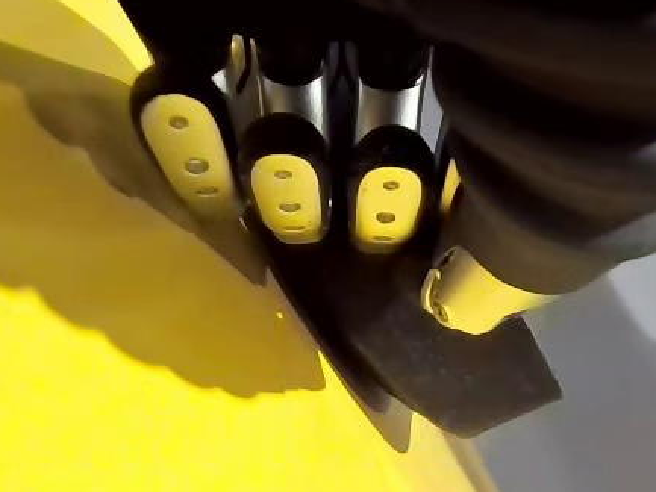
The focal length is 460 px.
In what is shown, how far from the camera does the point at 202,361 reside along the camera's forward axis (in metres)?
0.078

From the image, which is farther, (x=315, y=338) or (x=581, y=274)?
(x=315, y=338)

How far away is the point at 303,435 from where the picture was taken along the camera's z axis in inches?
3.61

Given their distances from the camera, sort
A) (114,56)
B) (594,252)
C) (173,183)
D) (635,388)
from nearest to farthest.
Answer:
(594,252) → (173,183) → (114,56) → (635,388)

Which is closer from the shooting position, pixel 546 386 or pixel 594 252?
pixel 594 252

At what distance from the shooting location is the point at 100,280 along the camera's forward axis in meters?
0.066

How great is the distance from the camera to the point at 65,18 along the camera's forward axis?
0.126m

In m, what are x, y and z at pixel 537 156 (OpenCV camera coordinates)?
(0.028, -0.012, 0.058)

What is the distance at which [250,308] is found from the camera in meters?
0.106

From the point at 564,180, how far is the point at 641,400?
29.01 inches

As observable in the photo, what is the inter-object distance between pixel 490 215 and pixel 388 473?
84mm

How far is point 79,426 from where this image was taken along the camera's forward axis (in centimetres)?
4.9

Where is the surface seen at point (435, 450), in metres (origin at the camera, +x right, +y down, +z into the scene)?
(0.038, 0.073, 0.157)

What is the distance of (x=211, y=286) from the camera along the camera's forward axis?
0.098 meters

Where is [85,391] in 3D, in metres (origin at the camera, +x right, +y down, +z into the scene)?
(-0.025, 0.015, 0.052)

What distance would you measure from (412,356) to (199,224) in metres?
0.063

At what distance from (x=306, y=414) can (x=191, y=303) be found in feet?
0.112

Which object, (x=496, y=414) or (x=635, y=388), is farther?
(x=635, y=388)

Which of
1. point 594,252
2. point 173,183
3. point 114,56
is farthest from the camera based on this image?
point 114,56

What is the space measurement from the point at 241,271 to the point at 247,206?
1.6cm

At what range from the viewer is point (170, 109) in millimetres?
78

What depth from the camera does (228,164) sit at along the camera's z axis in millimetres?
95
